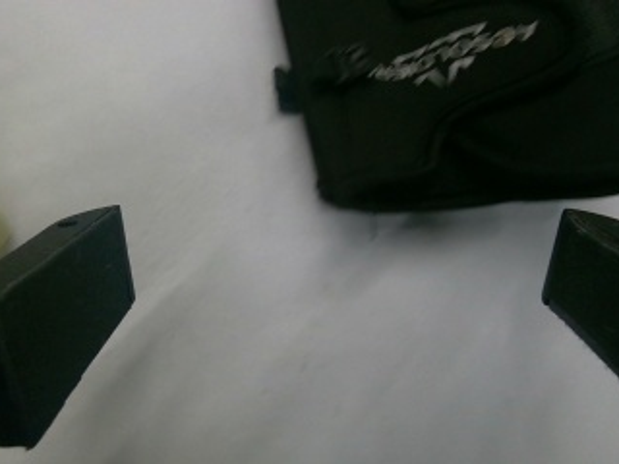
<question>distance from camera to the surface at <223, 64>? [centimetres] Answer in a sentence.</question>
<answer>From the viewpoint of this photo, the surface at <223, 64> is 15.4 centimeters away.</answer>
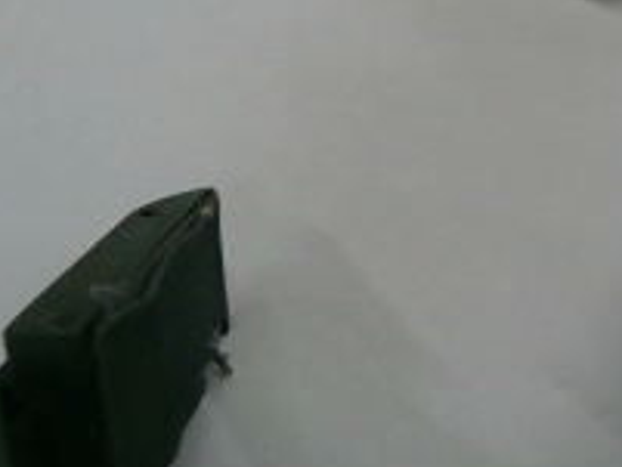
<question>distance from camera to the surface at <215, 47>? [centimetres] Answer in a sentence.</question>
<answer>From the viewpoint of this photo, the surface at <215, 47> is 13.3 centimeters away.</answer>
